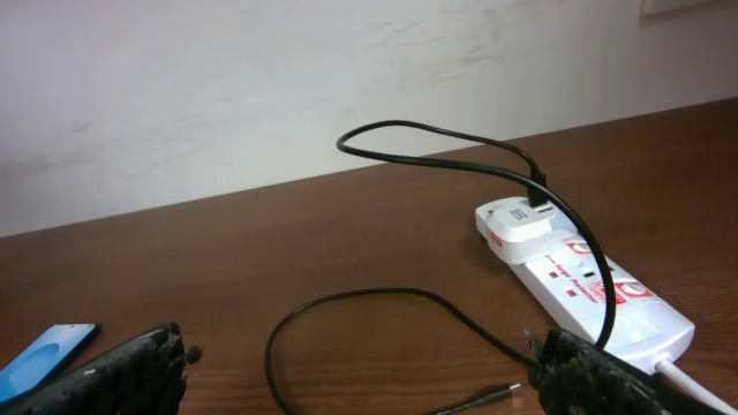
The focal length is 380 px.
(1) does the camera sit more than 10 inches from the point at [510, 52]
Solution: Yes.
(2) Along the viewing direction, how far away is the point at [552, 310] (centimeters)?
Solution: 28.1 centimeters.
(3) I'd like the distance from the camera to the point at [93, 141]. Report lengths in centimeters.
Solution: 64.0 centimeters.
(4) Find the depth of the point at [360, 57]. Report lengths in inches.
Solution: 21.4 inches.
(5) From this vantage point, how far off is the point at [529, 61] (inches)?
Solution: 21.0 inches.
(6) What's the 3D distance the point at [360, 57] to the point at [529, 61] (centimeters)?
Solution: 24.3 centimeters.
